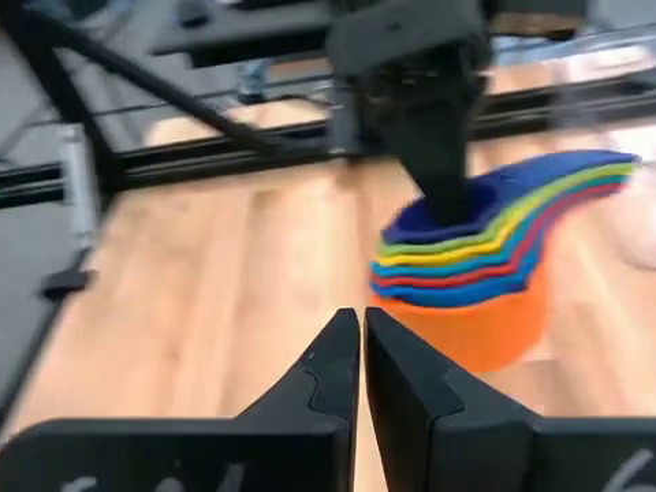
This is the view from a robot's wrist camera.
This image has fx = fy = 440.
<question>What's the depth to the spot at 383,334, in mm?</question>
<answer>89 millimetres</answer>
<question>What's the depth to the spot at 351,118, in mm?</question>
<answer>595 millimetres</answer>
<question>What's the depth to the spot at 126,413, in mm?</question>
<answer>376 millimetres</answer>
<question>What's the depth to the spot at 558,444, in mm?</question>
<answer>36 millimetres</answer>
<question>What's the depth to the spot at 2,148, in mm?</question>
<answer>2630 millimetres</answer>
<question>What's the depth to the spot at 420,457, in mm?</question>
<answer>64 millimetres</answer>
